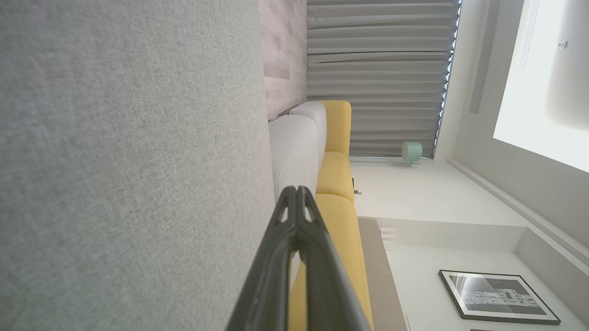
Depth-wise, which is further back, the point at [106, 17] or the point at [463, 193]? That's the point at [463, 193].
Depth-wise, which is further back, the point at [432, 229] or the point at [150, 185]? That's the point at [432, 229].
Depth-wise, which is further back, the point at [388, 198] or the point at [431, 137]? That's the point at [431, 137].
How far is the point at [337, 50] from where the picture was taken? Roughly 10.4 feet from the viewpoint.
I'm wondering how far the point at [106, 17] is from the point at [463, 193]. About 9.8 feet apart.
